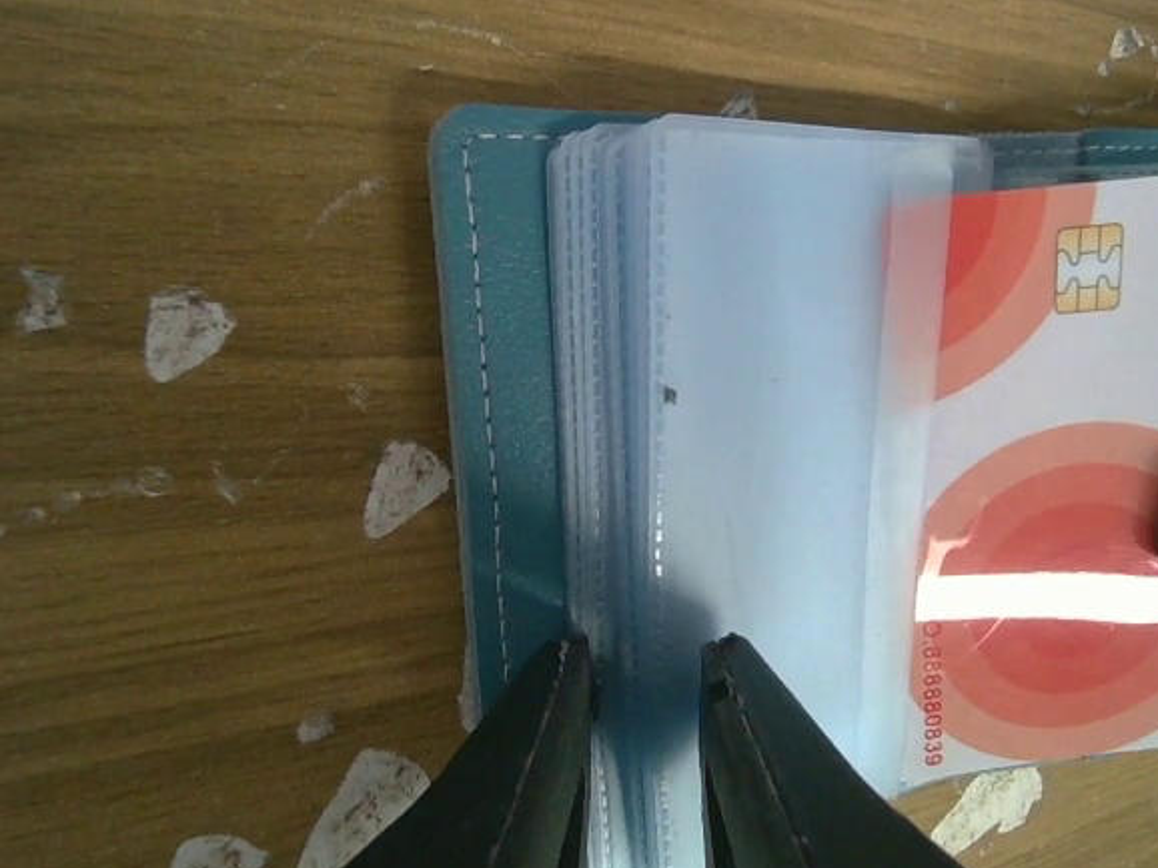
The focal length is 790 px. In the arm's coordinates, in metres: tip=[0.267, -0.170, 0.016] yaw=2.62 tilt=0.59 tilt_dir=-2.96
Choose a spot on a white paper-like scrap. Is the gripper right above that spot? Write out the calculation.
White paper-like scrap: pixel (189, 327)
Where the gripper would land: (644, 689)
Gap right in the picture ≈ -0.046 m
Gap up in the picture ≈ 0.044 m
Picture right, in the arm's axes = (cos(yaw), sin(yaw)) = (cos(2.62), sin(2.62)) = (-0.867, 0.498)
Picture up, in the arm's axes = (-sin(yaw), cos(yaw)) = (-0.498, -0.867)
Move = gap right × picture right + gap up × picture up = -0.046 × (-0.867, 0.498) + 0.044 × (-0.498, -0.867) = (0.018, -0.061) m
Goal = tip + move = (0.267, -0.170) + (0.018, -0.061) = (0.285, -0.231) m
Distance to move = √(0.018² + (-0.061)²) = 0.064 m
Lined up (within 0.02 m)? 0.064 ≥ 0.02, so no
